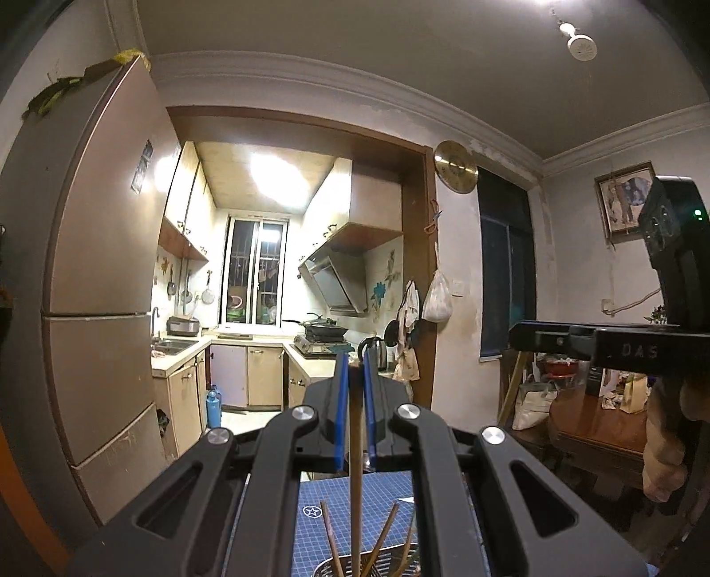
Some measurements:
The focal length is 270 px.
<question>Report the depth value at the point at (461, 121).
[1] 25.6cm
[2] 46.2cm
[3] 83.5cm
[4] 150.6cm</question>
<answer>4</answer>
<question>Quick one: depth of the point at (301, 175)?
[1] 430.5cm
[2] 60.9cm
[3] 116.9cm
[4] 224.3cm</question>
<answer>4</answer>
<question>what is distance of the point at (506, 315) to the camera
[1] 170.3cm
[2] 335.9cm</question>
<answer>1</answer>
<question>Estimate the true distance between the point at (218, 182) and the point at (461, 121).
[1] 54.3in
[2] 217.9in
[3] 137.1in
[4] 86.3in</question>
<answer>4</answer>
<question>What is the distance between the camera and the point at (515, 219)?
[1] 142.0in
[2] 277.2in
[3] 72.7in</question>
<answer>3</answer>
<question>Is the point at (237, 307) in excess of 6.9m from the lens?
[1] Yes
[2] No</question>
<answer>2</answer>
